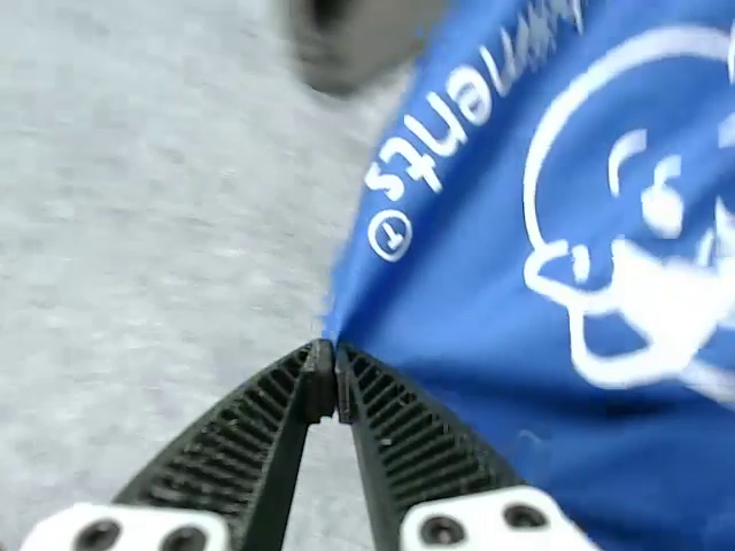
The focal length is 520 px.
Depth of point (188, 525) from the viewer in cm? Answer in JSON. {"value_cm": 7.2}
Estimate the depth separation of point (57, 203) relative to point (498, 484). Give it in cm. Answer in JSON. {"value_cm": 18.1}
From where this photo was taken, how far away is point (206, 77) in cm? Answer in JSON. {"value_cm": 24.6}
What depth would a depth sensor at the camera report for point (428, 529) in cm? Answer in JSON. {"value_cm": 7.3}
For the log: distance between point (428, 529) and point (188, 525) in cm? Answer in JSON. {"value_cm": 3.3}
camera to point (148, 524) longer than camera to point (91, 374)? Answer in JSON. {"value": false}
